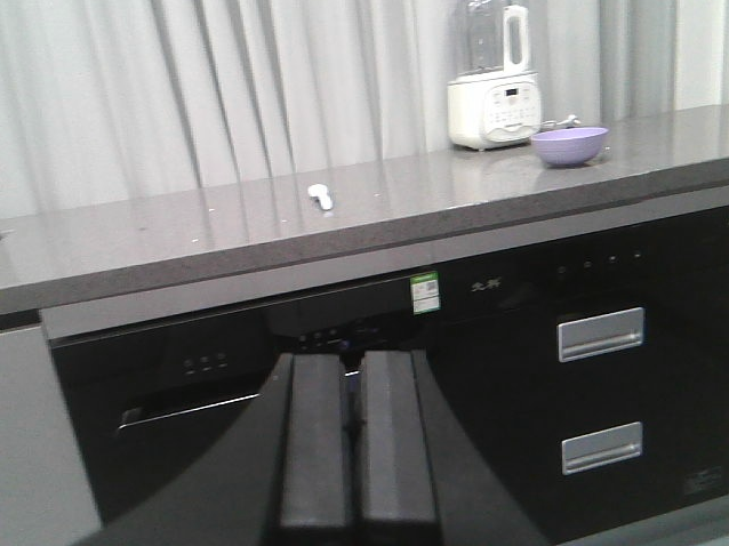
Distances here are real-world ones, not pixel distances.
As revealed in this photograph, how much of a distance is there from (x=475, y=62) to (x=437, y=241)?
27.65 inches

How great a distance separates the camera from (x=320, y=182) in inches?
50.57

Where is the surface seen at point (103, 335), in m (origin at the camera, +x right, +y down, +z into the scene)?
(-0.387, 0.092, 0.839)

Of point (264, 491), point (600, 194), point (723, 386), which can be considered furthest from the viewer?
point (723, 386)

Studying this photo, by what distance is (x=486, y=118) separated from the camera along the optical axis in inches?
52.24

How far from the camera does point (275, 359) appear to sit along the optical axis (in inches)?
35.60

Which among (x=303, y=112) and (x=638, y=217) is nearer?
(x=638, y=217)

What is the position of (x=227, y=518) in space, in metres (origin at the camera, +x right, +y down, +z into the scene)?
(-0.016, 0.028, 0.067)

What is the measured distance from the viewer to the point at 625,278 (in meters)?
1.014

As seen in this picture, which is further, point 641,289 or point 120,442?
point 641,289

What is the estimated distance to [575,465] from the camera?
111.1 centimetres

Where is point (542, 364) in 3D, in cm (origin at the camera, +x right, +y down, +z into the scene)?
(31.6, 16.4, 102.9)

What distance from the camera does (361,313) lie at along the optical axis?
91.8cm

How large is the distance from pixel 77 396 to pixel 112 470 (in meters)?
0.135

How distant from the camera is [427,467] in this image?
8.1cm

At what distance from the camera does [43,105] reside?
134.0cm

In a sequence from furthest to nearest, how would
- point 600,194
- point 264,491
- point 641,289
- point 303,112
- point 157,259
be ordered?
point 303,112 → point 641,289 → point 600,194 → point 157,259 → point 264,491

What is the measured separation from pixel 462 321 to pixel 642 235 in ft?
1.149

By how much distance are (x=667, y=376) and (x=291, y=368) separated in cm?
116.4

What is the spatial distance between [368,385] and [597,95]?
1.670 meters

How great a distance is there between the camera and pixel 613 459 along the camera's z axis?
1128 millimetres

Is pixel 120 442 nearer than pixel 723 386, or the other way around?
pixel 120 442

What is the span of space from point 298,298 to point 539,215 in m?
0.416
